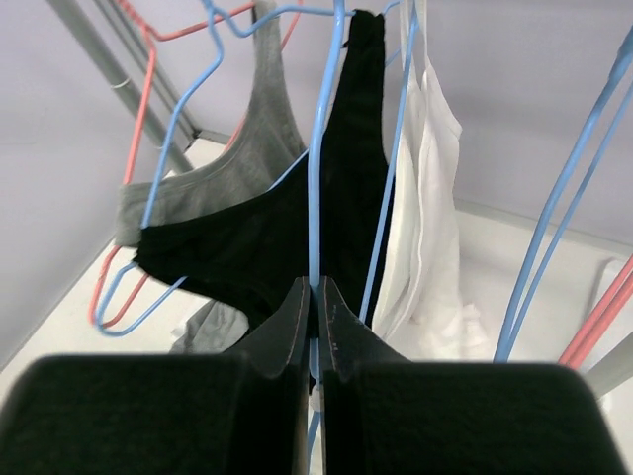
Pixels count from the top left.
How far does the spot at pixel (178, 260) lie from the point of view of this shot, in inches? 11.4 inches.
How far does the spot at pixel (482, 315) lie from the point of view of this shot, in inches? 20.7 inches.
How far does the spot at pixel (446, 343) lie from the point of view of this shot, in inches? 19.9 inches.
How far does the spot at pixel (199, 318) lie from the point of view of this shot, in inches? 23.1 inches.
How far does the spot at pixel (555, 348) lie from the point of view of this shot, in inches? 19.0 inches.
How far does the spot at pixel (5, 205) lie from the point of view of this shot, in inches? 24.8 inches.
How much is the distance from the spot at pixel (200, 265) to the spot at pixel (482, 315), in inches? 15.5 inches.
